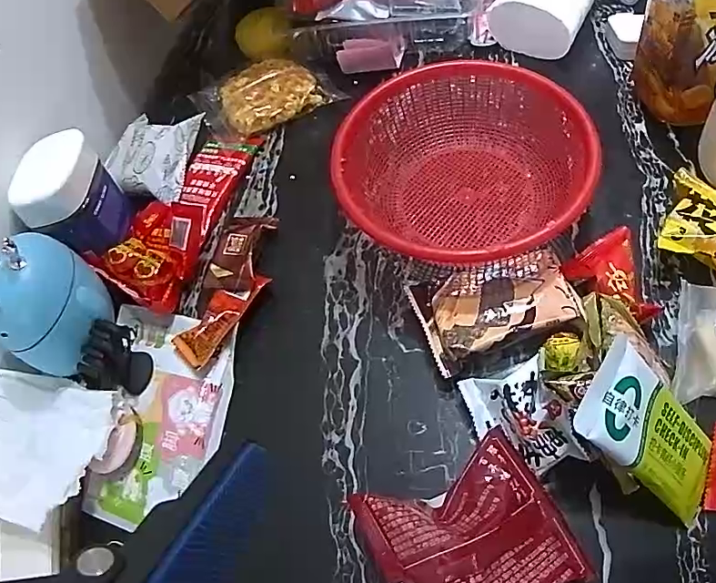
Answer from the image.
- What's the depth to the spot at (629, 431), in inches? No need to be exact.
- Approximately 9 in.
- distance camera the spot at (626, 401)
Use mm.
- Approximately 232 mm.
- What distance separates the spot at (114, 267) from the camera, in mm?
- Approximately 398 mm.
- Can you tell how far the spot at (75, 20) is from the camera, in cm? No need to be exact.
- Approximately 43 cm.
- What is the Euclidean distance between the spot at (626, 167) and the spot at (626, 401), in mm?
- Approximately 235 mm.
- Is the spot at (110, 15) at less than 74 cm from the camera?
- Yes.
